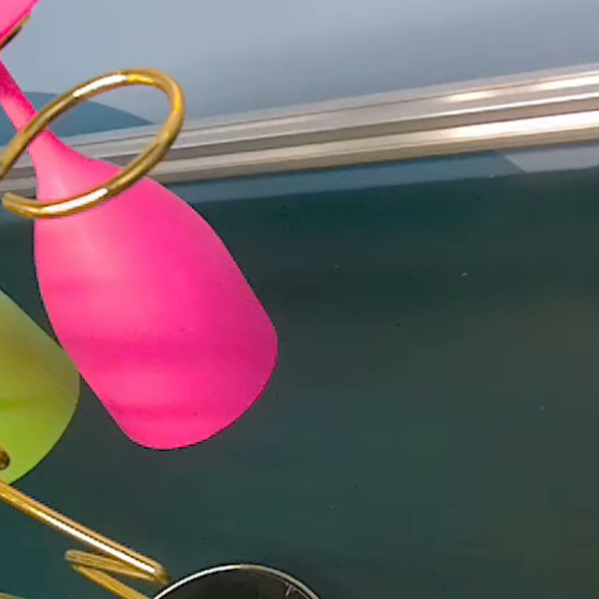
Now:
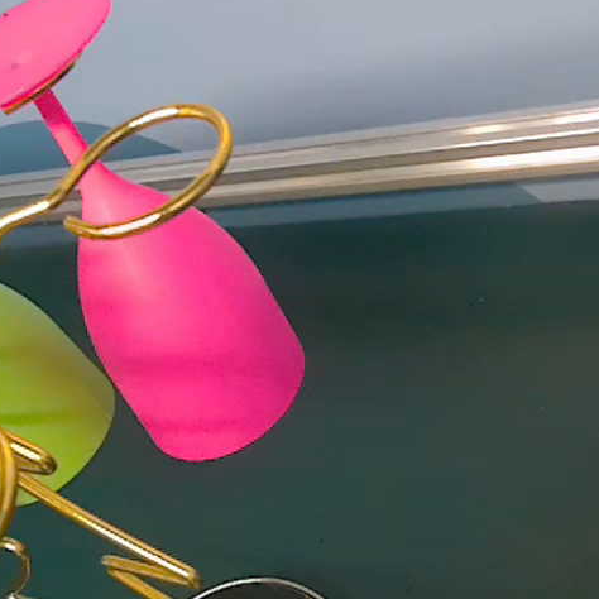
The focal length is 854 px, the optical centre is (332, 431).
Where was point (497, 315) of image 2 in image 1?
[480, 289]
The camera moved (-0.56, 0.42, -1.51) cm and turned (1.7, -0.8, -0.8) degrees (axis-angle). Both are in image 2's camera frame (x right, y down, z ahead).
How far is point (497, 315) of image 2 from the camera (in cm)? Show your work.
Match in image 1: (480, 289)
Lens distortion: small, but non-square pixels can throw off triangulation
Estimated depth ≈ 58.0 cm
